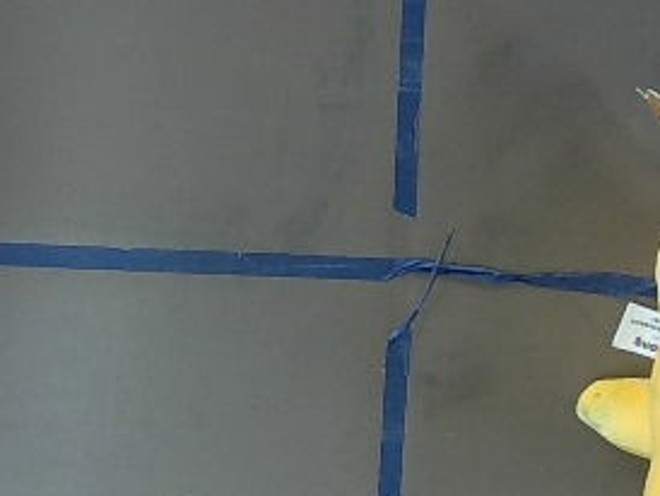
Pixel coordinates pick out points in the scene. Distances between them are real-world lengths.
the spot at pixel (502,237) ↔ the spot at pixel (490,97) distance:
2.3 inches
3D distance between the spot at pixel (323,412) and the spot at pixel (490,20):
7.1 inches
depth reading for the spot at pixel (198,95):
18.5 inches
depth of the spot at pixel (490,97):
18.5 inches
depth to the spot at pixel (490,20):
18.4 inches
sensor-to-spot at pixel (644,338) distance:
18.7 inches
camera-to-spot at pixel (502,237) distance:
18.7 inches
